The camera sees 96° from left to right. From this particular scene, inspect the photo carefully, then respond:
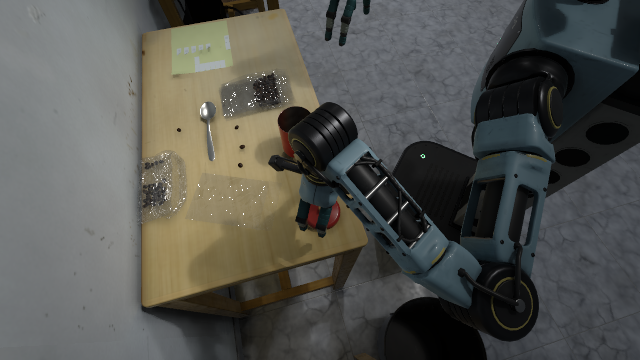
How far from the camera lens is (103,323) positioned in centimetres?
43.7

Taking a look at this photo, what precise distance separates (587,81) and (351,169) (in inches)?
15.57

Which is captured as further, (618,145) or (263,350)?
(263,350)

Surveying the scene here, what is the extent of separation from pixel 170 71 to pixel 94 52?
21.6 centimetres

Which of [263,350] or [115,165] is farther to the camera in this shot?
[263,350]

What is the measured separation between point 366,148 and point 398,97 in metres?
1.451

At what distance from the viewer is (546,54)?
43.2cm

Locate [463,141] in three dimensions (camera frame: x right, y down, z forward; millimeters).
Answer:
(758, -203, 1536)

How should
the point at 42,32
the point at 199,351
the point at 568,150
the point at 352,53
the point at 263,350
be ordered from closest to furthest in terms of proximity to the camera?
the point at 42,32 < the point at 568,150 < the point at 199,351 < the point at 263,350 < the point at 352,53

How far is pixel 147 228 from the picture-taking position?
0.600 meters

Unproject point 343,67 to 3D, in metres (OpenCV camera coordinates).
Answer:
(0.145, -0.694, 1.793)

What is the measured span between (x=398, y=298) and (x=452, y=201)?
448 mm

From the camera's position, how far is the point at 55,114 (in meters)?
0.446

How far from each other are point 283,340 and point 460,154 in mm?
1030

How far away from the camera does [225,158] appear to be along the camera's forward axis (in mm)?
677

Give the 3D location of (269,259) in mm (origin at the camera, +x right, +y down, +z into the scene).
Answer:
(-99, 156, 570)

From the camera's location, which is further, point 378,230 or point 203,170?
point 203,170

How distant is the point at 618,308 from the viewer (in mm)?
1163

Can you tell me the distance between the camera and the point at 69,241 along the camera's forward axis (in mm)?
412

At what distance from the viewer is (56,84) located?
0.465 meters

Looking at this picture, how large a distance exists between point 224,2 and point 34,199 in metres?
2.041

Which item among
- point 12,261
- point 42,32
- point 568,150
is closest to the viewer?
point 12,261

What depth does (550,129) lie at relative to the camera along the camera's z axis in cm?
40.5
